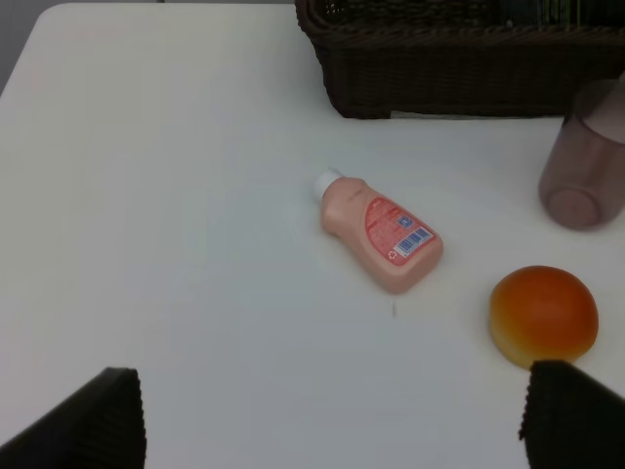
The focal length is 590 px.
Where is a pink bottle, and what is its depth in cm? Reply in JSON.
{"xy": [395, 246], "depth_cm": 40.7}
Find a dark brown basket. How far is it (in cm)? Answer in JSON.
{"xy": [408, 56], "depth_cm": 46.4}
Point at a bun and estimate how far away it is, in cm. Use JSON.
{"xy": [543, 310], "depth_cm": 36.5}
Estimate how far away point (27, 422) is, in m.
0.370
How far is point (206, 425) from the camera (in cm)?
36.8
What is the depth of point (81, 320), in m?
0.411
